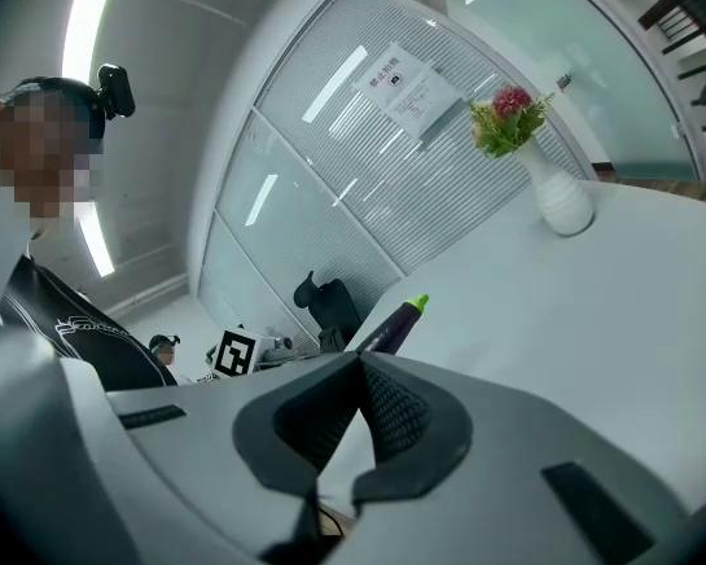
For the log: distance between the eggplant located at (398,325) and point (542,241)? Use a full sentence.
A string stretched from the eggplant located at (398,325) to point (542,241) would measure 0.404m.
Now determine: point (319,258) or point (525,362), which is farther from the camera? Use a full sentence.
Of point (319,258) and point (525,362), the more remote from the camera is point (319,258).
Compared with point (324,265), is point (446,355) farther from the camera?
No
